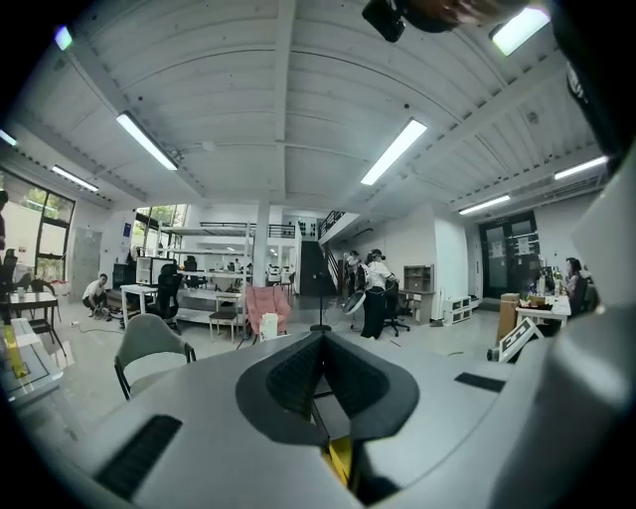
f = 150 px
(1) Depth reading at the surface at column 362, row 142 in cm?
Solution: Approx. 176 cm
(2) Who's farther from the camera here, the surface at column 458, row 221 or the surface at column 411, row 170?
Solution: The surface at column 458, row 221
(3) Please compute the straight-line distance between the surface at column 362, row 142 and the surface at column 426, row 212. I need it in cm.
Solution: Approx. 248 cm
